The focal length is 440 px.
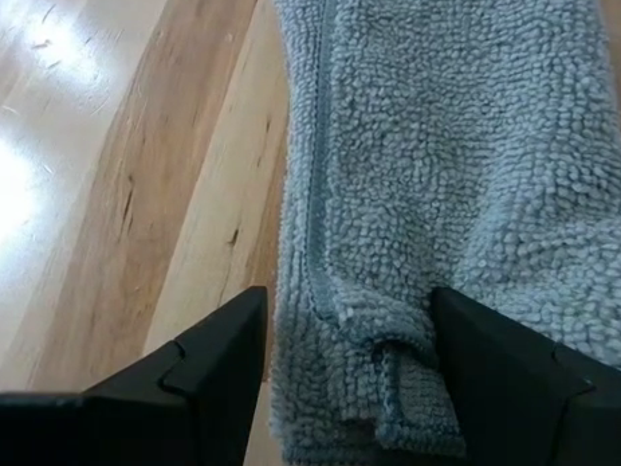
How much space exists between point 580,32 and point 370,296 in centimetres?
9.7

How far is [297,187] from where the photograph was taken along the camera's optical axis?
0.12 metres

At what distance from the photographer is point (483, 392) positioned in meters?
0.08

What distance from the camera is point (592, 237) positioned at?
9.9 centimetres

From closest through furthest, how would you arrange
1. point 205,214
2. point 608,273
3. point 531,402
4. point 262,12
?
point 531,402, point 608,273, point 205,214, point 262,12

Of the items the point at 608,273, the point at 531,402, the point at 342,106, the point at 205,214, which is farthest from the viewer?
the point at 205,214

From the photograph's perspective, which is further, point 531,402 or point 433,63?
point 433,63

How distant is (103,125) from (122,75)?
0.087 feet

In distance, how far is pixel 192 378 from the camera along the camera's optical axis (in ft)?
0.20

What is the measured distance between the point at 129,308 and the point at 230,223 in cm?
4.1

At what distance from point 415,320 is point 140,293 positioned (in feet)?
0.29

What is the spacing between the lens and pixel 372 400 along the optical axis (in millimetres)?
94

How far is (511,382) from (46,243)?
152mm

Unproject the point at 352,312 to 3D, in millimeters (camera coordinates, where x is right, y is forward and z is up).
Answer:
(9, 97, -18)

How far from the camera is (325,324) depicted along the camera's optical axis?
100 mm

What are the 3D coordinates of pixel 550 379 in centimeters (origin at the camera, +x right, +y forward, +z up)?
(3.5, 6.2, -2.1)

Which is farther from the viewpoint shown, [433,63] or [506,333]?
[433,63]

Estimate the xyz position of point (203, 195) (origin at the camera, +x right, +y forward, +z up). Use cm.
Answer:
(-3.7, 15.0, 1.3)

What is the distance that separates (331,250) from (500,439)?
0.05m

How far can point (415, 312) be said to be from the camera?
0.10m

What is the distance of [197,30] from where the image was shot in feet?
0.62

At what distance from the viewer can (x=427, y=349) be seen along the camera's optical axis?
97mm

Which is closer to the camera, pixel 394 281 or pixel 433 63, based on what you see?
pixel 394 281
